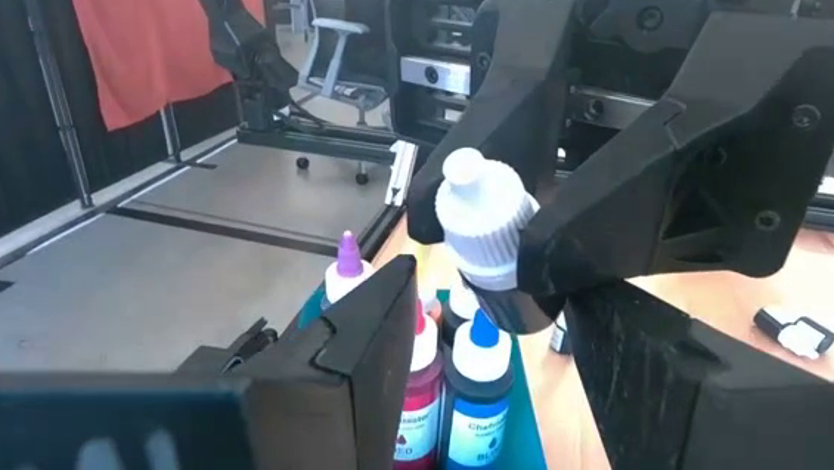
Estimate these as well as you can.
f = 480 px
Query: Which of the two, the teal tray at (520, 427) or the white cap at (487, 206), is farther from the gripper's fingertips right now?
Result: teal tray
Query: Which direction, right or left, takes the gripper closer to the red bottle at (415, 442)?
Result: left
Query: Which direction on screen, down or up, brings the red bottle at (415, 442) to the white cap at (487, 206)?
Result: up
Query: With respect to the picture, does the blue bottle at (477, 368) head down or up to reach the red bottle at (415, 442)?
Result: down
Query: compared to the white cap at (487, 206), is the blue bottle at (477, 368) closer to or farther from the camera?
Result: farther
